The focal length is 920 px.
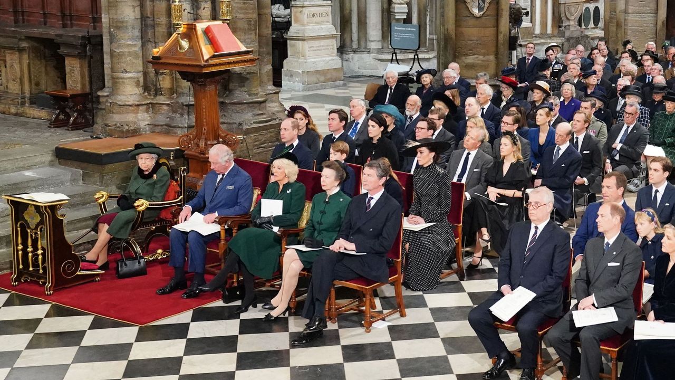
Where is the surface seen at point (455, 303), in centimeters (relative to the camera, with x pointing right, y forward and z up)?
(98, 759, -94)

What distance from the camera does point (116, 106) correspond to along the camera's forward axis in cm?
1090

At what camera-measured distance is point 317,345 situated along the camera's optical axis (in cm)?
673

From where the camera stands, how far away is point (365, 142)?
9273 millimetres

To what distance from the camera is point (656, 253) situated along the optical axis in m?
6.53

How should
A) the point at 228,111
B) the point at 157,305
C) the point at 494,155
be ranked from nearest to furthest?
the point at 157,305
the point at 494,155
the point at 228,111

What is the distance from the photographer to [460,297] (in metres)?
7.73

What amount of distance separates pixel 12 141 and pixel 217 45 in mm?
3345

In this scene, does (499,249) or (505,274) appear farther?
(499,249)

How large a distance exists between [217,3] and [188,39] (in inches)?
69.0

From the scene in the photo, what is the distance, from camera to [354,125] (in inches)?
401

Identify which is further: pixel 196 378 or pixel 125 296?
pixel 125 296

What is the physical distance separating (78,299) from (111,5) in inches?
166

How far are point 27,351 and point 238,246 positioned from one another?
5.90ft

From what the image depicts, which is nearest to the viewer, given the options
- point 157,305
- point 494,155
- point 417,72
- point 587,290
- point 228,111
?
point 587,290

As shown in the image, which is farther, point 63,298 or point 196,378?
point 63,298

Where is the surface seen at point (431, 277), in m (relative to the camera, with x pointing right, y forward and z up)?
(0.81, 7.92, -0.76)

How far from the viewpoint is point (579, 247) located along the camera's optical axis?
279 inches

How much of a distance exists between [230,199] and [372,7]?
13.2m

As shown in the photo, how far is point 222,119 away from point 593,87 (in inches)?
205

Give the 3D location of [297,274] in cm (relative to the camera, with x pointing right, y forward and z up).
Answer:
(-31, 716, -66)

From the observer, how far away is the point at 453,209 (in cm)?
825

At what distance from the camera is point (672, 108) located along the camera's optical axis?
10.6 meters
